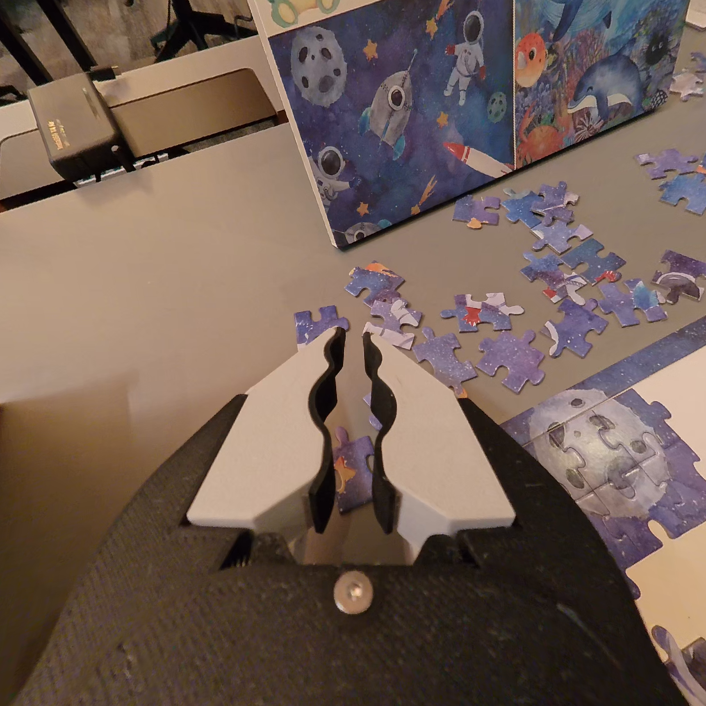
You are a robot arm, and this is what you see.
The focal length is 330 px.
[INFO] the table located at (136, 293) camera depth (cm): 24
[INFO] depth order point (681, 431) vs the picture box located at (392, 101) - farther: picture box located at (392, 101)
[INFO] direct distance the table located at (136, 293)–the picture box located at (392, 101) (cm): 21
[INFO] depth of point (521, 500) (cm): 7
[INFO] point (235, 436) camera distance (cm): 8
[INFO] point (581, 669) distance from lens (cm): 4
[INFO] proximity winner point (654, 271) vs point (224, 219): point (654, 271)
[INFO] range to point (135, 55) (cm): 190
